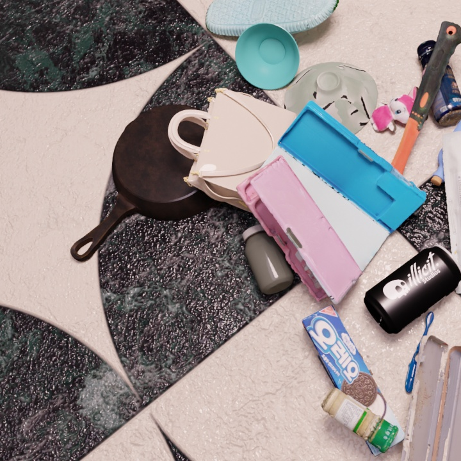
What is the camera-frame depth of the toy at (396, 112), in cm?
105.2
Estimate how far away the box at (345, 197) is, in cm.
96.2
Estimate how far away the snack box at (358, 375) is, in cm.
89.3
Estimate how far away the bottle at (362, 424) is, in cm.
82.7
